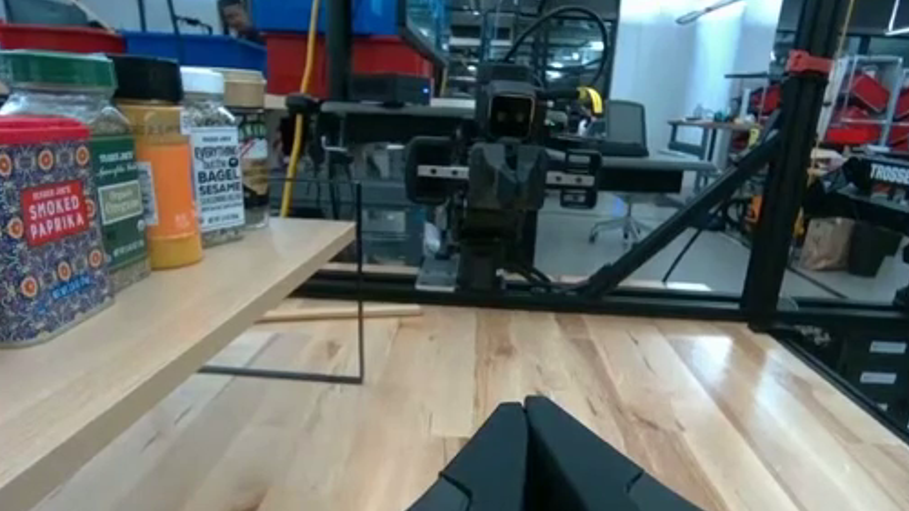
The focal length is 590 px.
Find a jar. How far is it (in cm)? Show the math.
Pixel: (149, 91)
Opposite edges: (143, 56), (172, 265)
Apparent size = √((172 - 143)² + (265 - 56)²) = 211 px
Real size ≈ 11.2 cm
Depth = focal length × real size / apparent size = 590 × 11.2 / 211 = 31.3 cm
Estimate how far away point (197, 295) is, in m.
0.293
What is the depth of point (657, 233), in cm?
77.8
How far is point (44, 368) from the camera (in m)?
0.212
